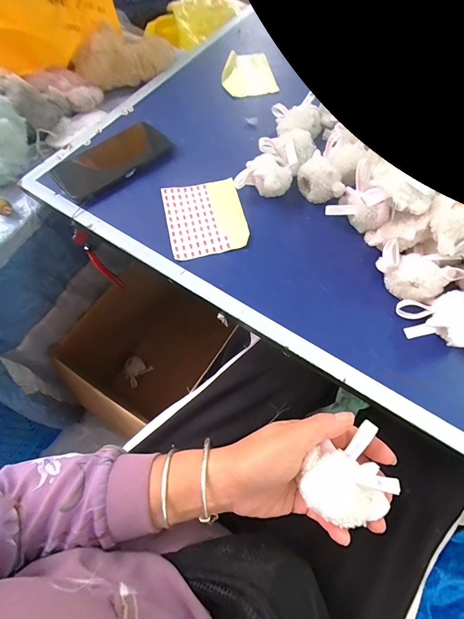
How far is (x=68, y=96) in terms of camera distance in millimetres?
518

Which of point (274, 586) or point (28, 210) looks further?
point (28, 210)

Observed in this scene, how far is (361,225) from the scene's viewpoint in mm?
378

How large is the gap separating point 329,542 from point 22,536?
0.303m

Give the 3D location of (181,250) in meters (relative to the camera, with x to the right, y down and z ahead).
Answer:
(-0.064, -0.074, 0.388)

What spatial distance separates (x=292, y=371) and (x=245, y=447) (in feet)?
0.482

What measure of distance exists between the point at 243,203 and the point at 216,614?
42.4 centimetres

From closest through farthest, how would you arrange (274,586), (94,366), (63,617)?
1. (63,617)
2. (274,586)
3. (94,366)

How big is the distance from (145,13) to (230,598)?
1.658m

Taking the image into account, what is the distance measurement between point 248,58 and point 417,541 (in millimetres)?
754

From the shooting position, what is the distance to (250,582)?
260 millimetres

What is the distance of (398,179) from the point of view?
1.088 ft

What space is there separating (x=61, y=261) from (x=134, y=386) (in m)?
0.426

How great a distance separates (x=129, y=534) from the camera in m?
0.275

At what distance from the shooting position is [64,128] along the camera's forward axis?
51.1 cm

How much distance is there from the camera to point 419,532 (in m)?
0.331

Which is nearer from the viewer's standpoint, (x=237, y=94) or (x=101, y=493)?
(x=101, y=493)

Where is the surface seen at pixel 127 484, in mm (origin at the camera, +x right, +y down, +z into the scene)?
(-93, 155, 276)

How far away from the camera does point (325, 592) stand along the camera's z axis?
326mm

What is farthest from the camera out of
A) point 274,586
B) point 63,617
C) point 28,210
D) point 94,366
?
point 94,366

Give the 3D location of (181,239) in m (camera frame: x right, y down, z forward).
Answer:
(-0.065, -0.089, 0.396)

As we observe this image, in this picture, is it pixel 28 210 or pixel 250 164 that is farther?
pixel 28 210

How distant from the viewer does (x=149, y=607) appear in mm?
234
